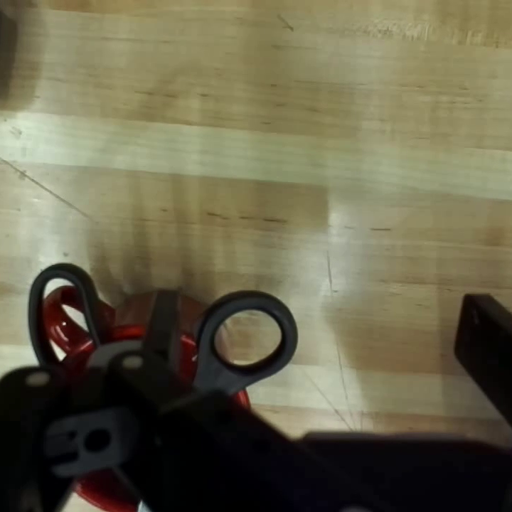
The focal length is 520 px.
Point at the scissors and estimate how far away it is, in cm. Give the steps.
Location: (223, 375)
Endpoints: (244, 387), (247, 290)
Size in the image = sqrt((247 - 244)**2 + (387 - 290)**2) = 97 px
Actual size ~ 4.0 cm
Depth = focal length * actual size / size in the image = 520 * 4.0 / 97 = 21.4 cm
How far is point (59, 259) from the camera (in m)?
0.292
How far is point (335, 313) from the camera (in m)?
0.301
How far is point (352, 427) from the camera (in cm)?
31.4
